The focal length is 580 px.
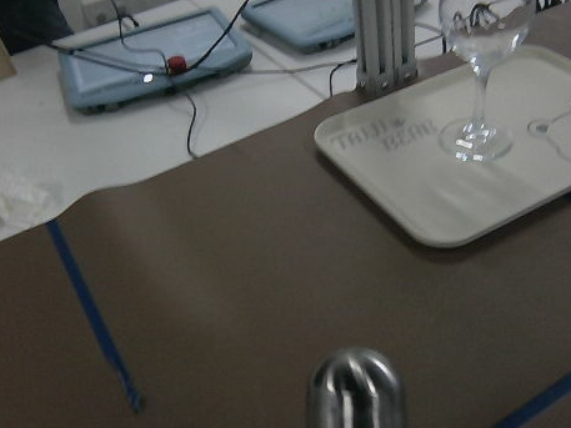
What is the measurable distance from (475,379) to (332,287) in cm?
14.3

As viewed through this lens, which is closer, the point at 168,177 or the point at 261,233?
the point at 261,233

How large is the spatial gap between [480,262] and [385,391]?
40.2 cm

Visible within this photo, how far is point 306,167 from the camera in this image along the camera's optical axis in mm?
638

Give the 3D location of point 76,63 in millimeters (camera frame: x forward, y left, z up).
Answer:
(1017, 354, 257)

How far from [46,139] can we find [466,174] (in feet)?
2.01

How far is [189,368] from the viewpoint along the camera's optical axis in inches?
17.92

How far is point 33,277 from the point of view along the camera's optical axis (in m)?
0.56

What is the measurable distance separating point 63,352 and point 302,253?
0.721ft

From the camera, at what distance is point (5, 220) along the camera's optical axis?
0.74 meters

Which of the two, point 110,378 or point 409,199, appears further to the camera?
point 409,199

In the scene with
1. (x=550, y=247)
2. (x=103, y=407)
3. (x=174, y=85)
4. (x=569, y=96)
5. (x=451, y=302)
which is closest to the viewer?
(x=103, y=407)

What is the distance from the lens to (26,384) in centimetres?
46.8

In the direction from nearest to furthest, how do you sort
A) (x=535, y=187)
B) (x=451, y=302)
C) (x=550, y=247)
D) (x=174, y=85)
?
(x=451, y=302), (x=550, y=247), (x=535, y=187), (x=174, y=85)

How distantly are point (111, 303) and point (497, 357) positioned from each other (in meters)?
0.33

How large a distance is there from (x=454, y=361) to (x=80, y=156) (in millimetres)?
602

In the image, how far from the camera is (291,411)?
1.353ft

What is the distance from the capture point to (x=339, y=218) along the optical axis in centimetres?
56.8

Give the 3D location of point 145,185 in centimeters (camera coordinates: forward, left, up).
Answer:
(65.2, 15.4, 3.2)

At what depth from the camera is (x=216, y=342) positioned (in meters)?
0.47

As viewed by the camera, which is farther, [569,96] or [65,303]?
[569,96]

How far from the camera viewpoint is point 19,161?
83.6 centimetres

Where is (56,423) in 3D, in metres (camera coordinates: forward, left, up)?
(0.435, 0.169, -0.156)
